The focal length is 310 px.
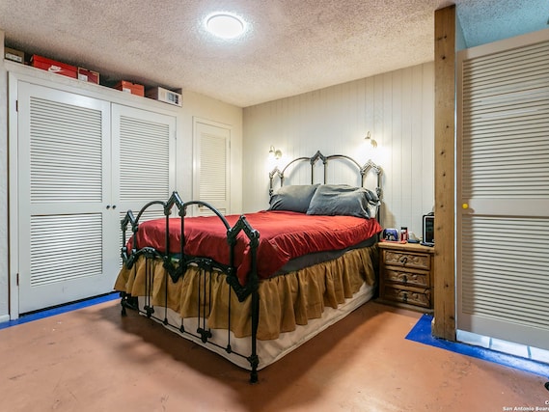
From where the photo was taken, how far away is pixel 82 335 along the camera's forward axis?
2.41 m

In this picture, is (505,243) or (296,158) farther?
(296,158)

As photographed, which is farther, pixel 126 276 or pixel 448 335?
pixel 126 276

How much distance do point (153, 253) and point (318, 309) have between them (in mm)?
1395

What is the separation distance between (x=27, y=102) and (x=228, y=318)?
2.75m

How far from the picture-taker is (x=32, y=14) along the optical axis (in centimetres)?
241

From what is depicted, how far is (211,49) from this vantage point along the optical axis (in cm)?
298

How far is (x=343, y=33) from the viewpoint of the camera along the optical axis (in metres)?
2.66

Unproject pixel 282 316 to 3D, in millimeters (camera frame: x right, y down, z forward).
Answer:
(50, 710, 1961)

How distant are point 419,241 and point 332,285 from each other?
1349 millimetres

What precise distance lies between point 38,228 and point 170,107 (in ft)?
6.73

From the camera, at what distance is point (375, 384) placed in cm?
178

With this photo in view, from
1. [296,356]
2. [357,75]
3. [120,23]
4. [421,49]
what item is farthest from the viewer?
[357,75]

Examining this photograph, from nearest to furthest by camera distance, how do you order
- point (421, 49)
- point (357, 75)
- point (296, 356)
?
point (296, 356) < point (421, 49) < point (357, 75)

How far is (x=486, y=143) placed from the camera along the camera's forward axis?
7.32 ft

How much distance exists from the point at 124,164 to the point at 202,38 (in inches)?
67.9

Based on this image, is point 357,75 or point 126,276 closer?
point 126,276

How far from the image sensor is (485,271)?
225cm

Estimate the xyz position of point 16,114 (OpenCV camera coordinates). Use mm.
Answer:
(-2327, -828, 2792)

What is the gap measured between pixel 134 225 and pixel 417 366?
8.11ft

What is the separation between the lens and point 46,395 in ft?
5.52

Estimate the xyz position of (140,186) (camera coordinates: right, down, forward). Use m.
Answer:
(-1.64, -0.23, 3.76)

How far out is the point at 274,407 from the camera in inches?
62.1
